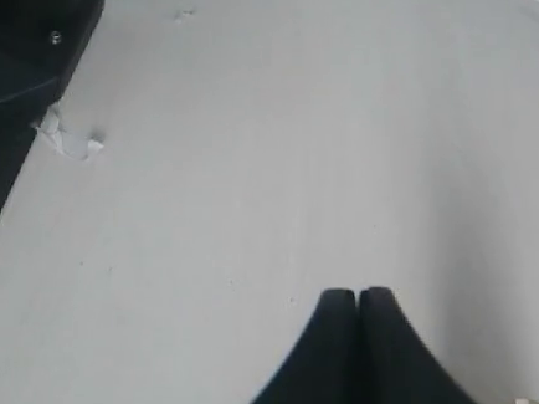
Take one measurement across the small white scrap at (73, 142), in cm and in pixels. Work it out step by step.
True size ≈ 4.2 cm
Edges: (42, 120), (92, 156)
Size in the image = sqrt((92 - 42)^2 + (156 - 120)^2) = 62 px
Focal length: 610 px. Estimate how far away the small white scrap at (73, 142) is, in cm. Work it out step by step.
Depth = focal length * true size / size in the image = 610 * 4.2 / 62 = 41.3 cm
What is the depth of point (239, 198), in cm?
45.3
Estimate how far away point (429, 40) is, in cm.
70.8
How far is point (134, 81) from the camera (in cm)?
48.4
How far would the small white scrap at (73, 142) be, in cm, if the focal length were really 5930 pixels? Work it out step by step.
Depth = focal length * true size / size in the image = 5930 * 4.2 / 62 = 401.7 cm
